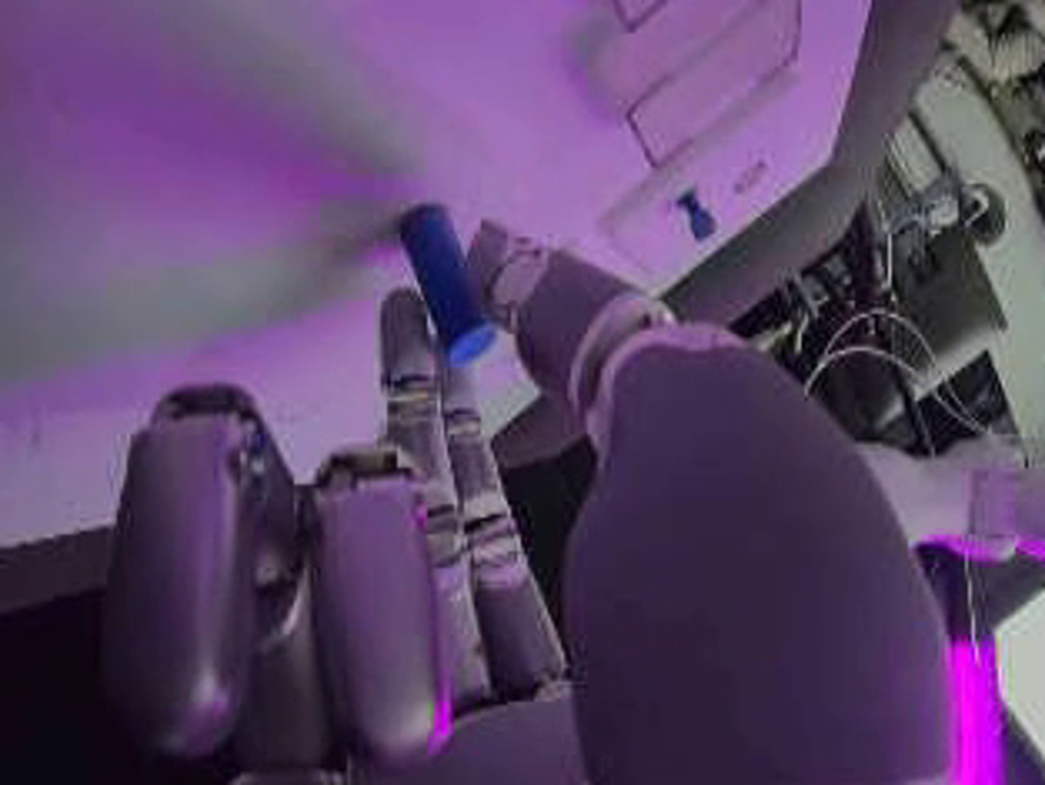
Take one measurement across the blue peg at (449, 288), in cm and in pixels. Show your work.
Actual size ≈ 4.1 cm
Opposite edges: (418, 205), (476, 358)
Apparent size = sqrt((476 - 418)^2 + (358 - 205)^2) = 164 px
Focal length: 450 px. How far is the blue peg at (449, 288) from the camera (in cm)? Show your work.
Distance from the camera = focal length * actual size / apparent size = 450 * 4.1 / 164 = 11.2 cm
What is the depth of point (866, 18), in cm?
15.7
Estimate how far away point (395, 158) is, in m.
0.11
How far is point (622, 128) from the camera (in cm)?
15.7
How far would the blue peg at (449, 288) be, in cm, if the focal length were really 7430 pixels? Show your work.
Distance from the camera = focal length * actual size / apparent size = 7430 * 4.1 / 164 = 185.7 cm
